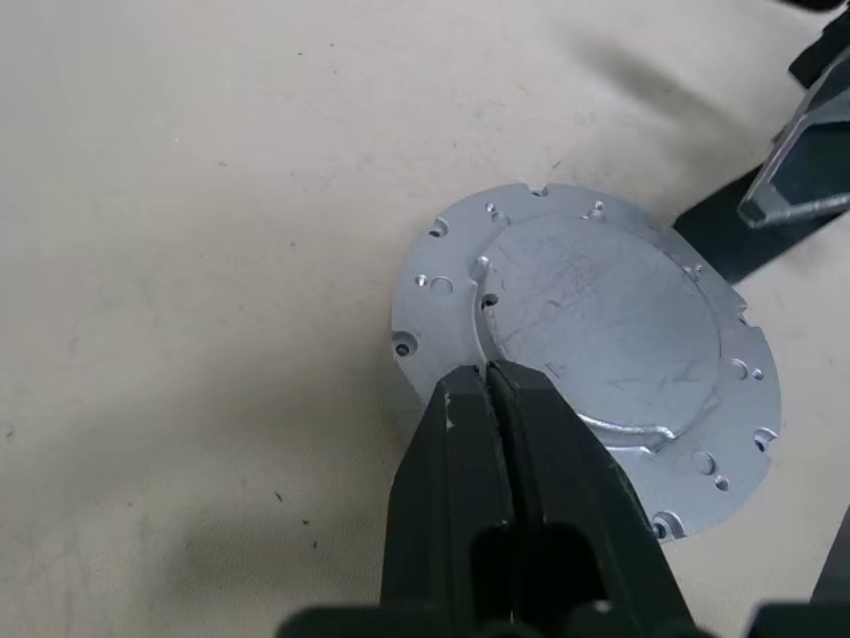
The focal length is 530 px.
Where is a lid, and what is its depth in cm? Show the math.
Pixel: (598, 319)
Edges: (403, 273), (780, 424)
Span in the image = √((780 − 403)² + (424 − 273)²) = 406 px
Real span ≈ 9.3 cm
Distance from the camera = focal length × real span ÷ span in the image = 530 × 9.3 ÷ 406 = 12.1 cm
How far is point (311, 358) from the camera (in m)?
0.131
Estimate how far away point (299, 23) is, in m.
0.196
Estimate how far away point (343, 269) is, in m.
0.145
